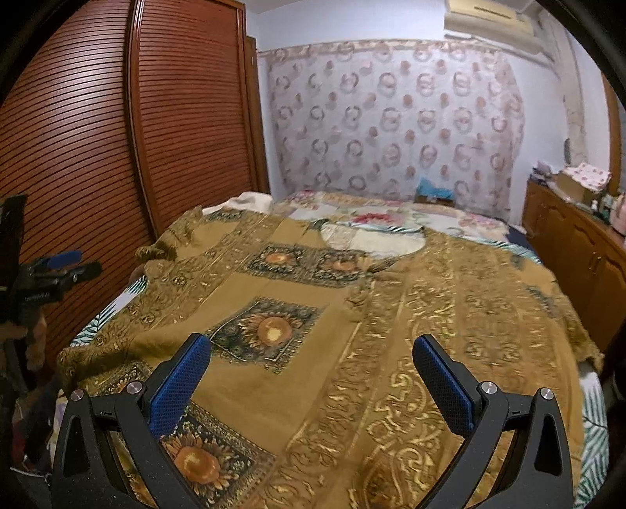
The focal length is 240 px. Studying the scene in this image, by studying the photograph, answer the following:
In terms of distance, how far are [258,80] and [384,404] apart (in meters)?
2.551

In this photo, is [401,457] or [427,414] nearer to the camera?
[401,457]

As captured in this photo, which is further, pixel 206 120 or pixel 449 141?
pixel 449 141

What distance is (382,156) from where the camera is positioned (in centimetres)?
183.6

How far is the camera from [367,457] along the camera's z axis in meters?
0.120

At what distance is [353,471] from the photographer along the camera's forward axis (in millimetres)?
112

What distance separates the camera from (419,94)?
1.435 metres

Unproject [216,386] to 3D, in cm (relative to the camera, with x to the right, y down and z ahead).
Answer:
(-7.8, 10.0, 17.1)

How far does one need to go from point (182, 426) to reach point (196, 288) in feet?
0.641

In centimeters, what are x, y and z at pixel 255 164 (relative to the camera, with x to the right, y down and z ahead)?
(-32.9, -59.6, 130.9)

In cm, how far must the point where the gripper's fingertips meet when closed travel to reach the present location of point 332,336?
9.3

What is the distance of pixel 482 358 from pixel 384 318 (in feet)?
0.361

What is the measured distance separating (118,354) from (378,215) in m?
1.223

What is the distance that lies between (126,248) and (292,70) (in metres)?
2.046

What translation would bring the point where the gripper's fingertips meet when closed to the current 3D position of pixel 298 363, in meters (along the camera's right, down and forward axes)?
(-0.012, 0.045, 0.062)

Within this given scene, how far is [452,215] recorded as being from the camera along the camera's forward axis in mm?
1166

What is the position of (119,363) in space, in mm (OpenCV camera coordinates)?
(-211, 108, 187)

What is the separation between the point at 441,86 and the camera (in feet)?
4.294

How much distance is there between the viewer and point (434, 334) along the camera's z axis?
20.5cm

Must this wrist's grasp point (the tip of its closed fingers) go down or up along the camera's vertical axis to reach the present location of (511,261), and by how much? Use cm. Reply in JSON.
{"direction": "up", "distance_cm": 4.3}

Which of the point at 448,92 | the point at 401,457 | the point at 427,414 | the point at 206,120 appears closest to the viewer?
the point at 401,457

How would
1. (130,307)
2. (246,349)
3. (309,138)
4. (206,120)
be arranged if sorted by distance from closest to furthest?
(246,349)
(130,307)
(206,120)
(309,138)

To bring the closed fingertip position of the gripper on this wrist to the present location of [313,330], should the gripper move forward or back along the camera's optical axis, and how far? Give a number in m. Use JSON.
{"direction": "forward", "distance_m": 0.085}

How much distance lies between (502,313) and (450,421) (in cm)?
22.0

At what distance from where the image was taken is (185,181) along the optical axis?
89.5cm

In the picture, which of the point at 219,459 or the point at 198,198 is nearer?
the point at 219,459

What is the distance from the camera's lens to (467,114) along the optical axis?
1337 mm
